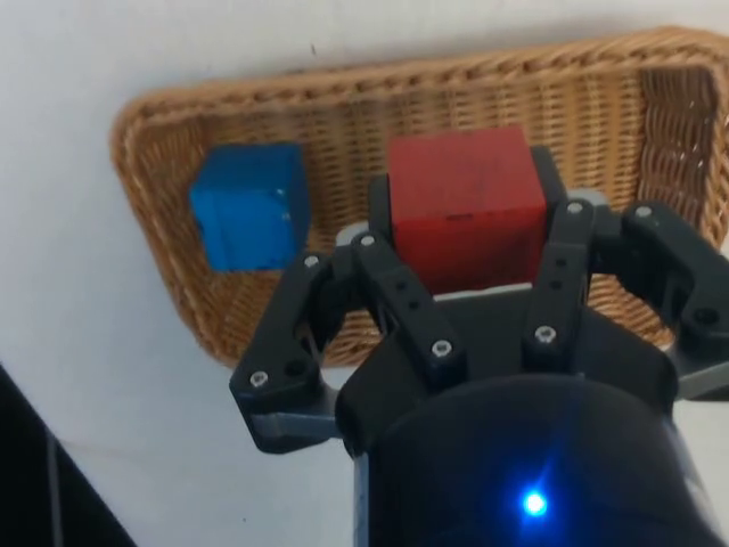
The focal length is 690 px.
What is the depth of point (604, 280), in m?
0.43
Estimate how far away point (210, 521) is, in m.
0.66
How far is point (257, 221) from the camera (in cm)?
35.0
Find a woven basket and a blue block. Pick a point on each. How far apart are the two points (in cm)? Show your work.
Woven basket: pixel (629, 108), depth ≈ 37.1 cm
Blue block: pixel (248, 194), depth ≈ 34.0 cm
Offset in the image plane ≈ 20.3 cm
Depth offset = 37.1 - 34.0 = 3.1 cm
Total distance = √(offset in the image plane² + depth offset²) = √(20.3² + 3.1²) = 20.5 cm
